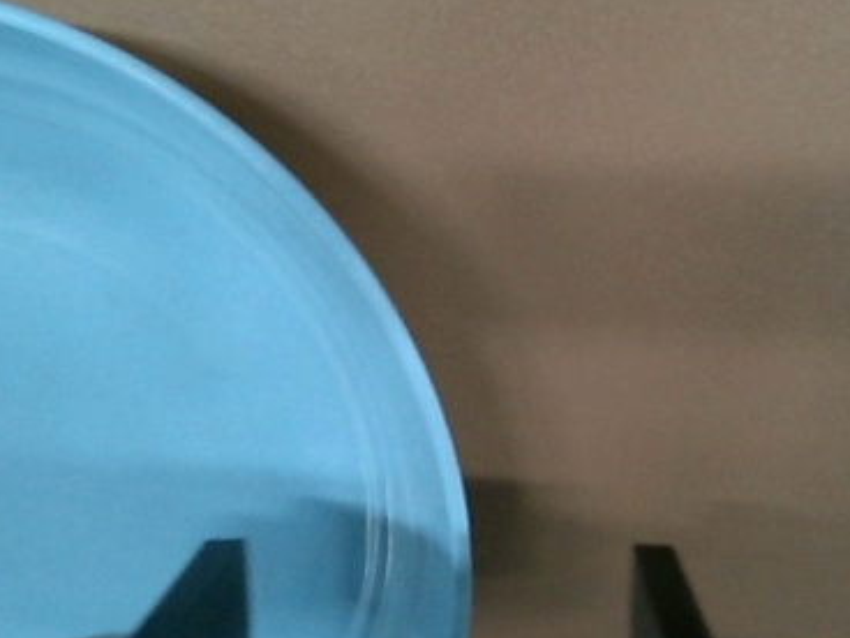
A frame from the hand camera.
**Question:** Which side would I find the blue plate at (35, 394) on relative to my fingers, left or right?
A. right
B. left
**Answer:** B.

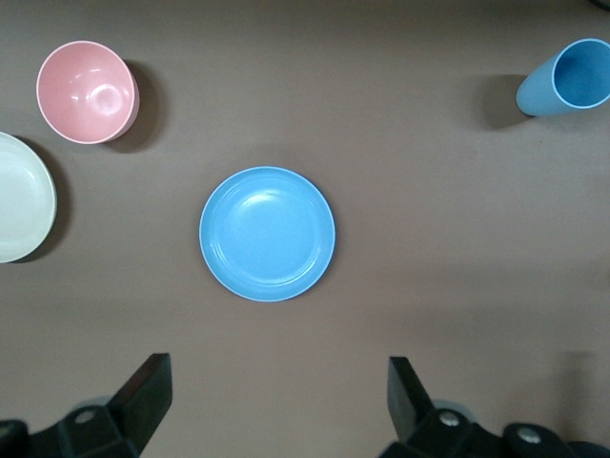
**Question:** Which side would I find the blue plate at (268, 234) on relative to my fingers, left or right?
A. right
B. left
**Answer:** B.

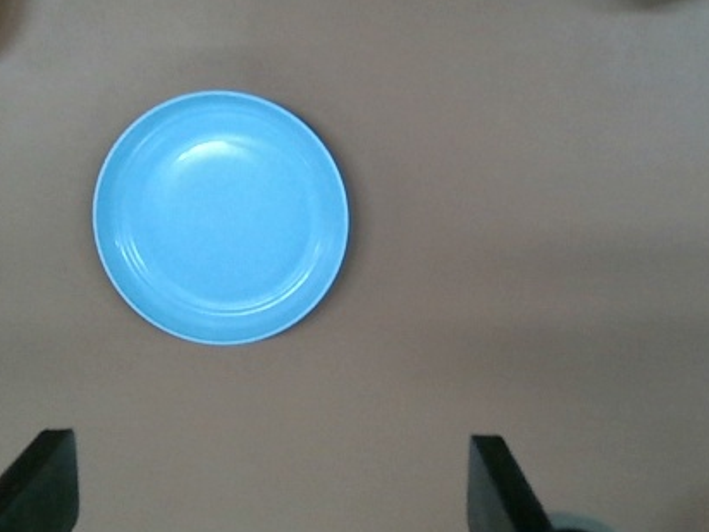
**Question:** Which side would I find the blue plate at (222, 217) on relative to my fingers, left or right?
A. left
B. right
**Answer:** A.

